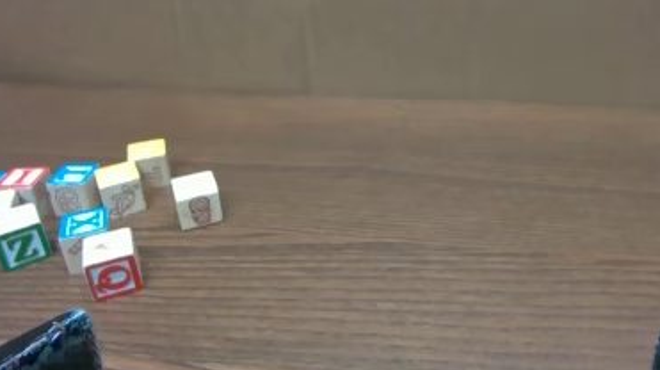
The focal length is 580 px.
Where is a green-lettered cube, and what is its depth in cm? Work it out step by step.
Location: (18, 239)
Opposite edges: (8, 210), (28, 264)
Span in pixels = √((28 - 8)² + (264 - 210)²) = 58 px
Actual span ≈ 3.9 cm
Depth = focal length · actual span / span in pixels = 580 · 3.9 / 58 = 39.0 cm
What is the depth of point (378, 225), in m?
0.43
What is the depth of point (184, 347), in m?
0.33
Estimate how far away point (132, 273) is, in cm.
36.4
